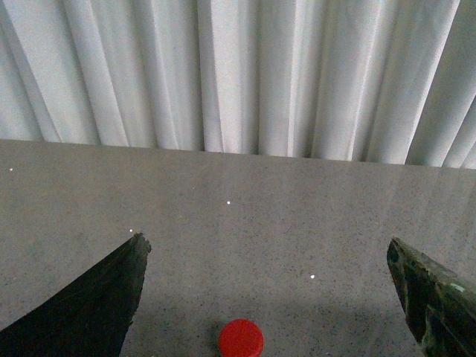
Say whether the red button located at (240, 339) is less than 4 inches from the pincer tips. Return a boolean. False
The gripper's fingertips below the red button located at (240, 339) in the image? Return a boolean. False
